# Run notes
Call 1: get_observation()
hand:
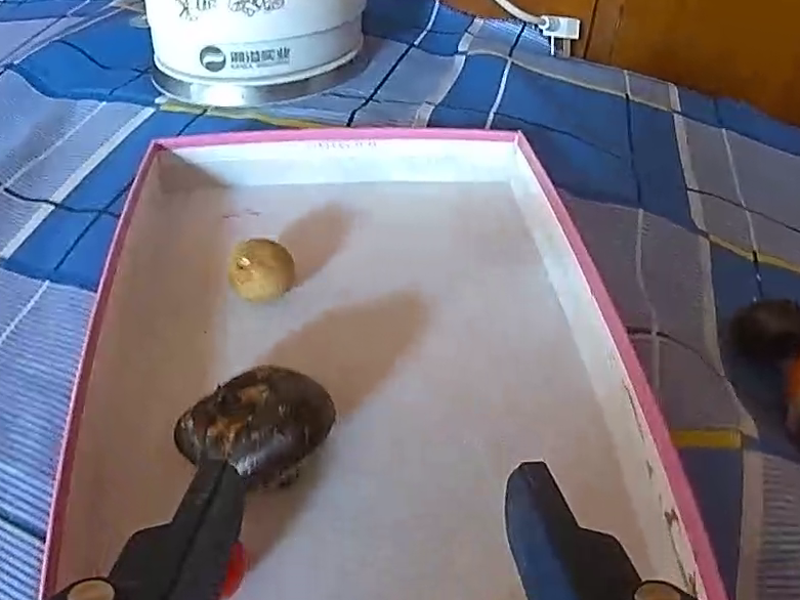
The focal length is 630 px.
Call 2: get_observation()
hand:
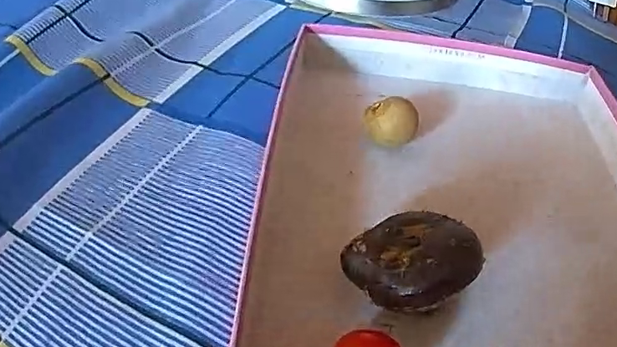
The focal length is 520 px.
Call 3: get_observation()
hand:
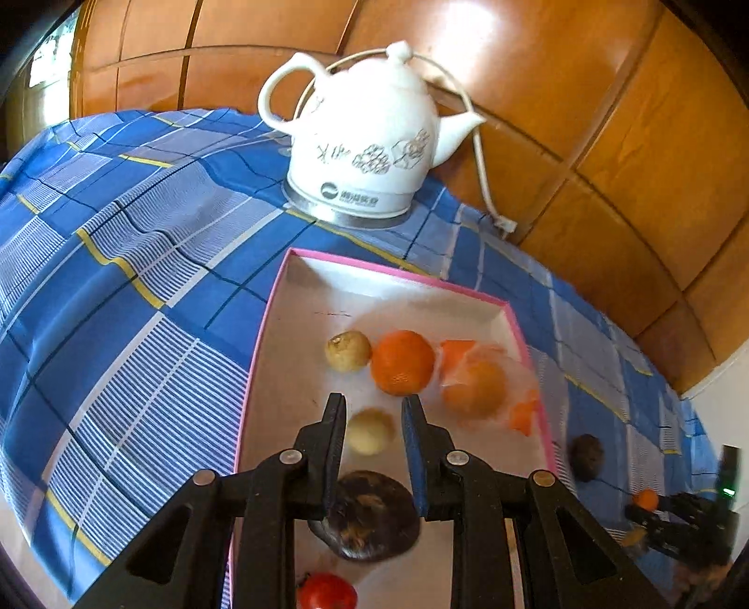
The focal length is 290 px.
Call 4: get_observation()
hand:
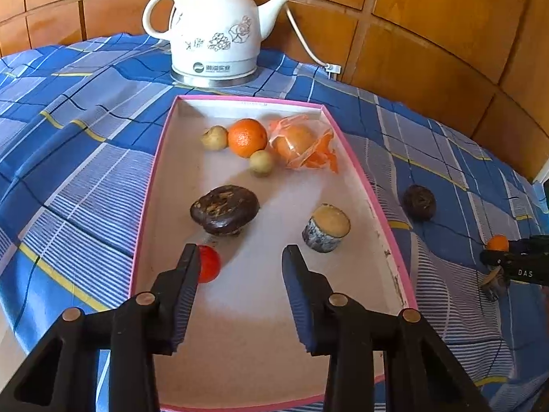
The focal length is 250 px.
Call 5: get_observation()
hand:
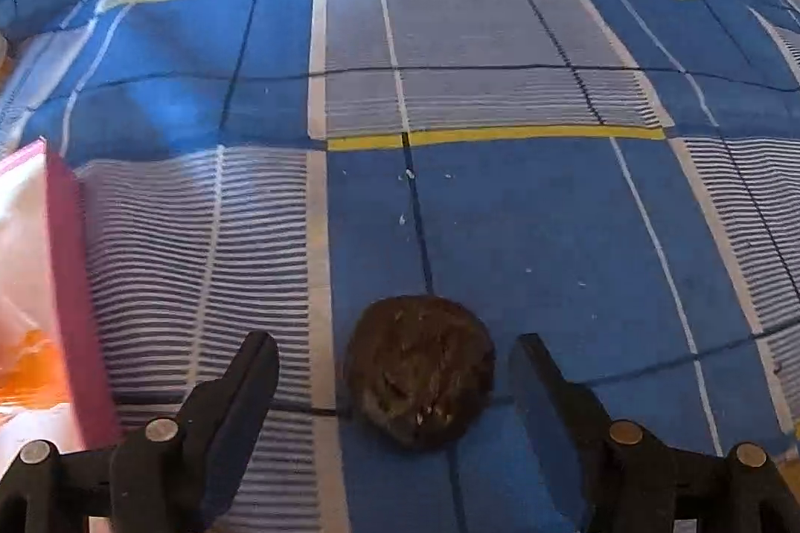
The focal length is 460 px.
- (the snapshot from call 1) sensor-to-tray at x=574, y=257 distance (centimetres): 25.0
